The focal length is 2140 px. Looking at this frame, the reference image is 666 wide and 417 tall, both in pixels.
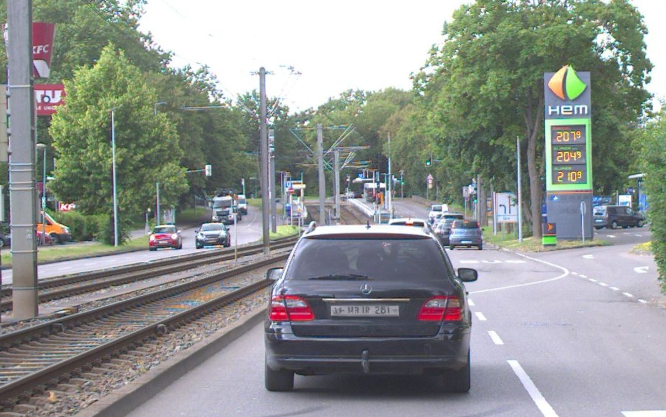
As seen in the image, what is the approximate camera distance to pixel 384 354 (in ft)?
56.5

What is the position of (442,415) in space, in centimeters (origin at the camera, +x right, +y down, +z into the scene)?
(86, 161, 1677)

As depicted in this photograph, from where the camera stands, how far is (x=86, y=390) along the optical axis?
18293 mm

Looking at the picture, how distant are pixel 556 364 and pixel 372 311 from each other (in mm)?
5746

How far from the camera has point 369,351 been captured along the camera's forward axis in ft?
56.3

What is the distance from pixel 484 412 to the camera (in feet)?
56.0

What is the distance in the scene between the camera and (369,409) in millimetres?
17355

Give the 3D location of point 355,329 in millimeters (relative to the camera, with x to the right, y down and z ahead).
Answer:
(177, 958, 17109)

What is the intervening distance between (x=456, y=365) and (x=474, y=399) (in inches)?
40.2

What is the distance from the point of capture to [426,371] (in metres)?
17.1

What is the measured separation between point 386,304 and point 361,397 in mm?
1561

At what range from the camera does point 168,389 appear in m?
17.9

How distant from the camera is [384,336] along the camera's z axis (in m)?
17.2

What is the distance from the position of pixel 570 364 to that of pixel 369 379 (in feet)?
18.6

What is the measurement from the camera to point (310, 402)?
706 inches

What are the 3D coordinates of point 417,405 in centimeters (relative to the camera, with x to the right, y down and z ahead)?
(70, 163, 1780)

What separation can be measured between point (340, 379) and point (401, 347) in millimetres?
569

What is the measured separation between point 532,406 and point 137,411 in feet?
11.4
